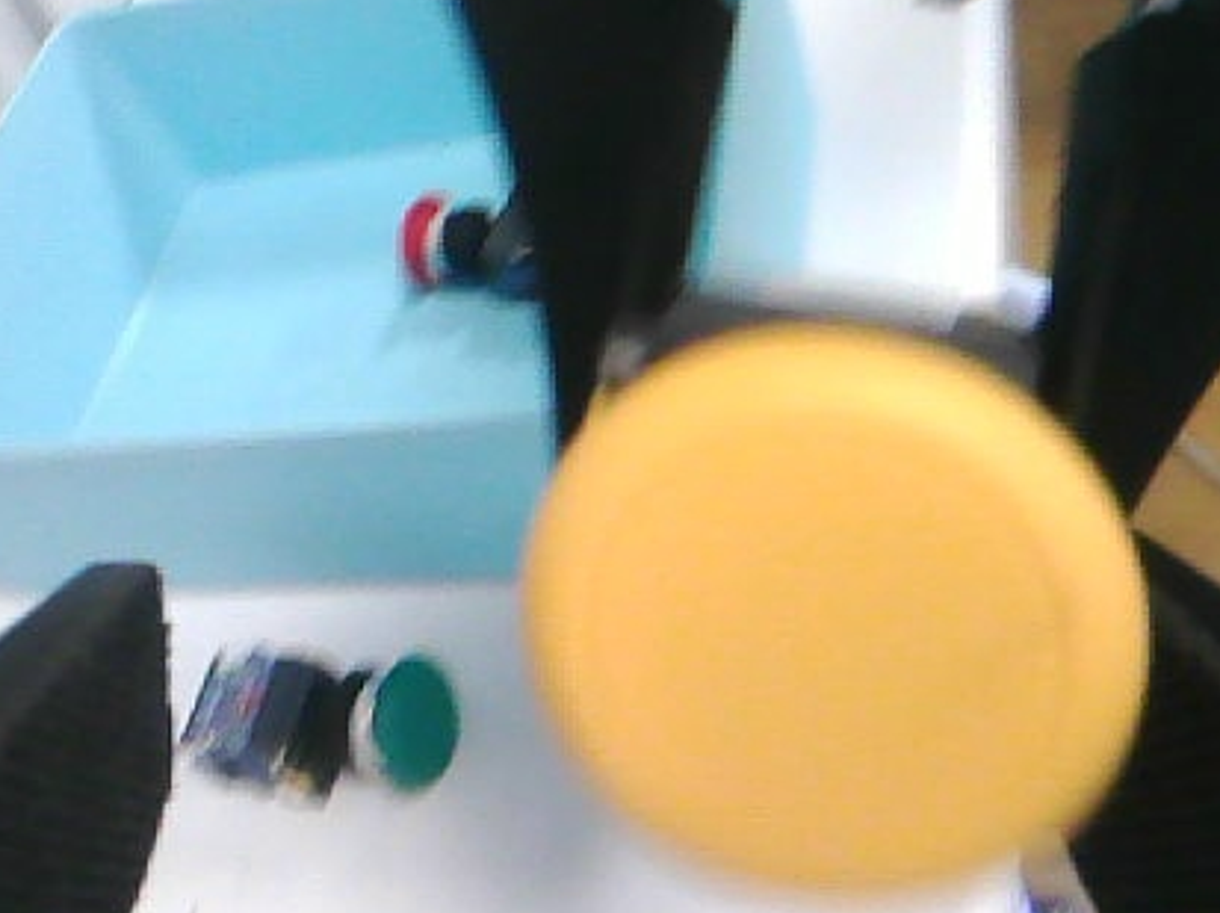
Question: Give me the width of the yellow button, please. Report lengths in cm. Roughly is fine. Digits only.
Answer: 4

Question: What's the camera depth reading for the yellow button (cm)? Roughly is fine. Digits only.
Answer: 8

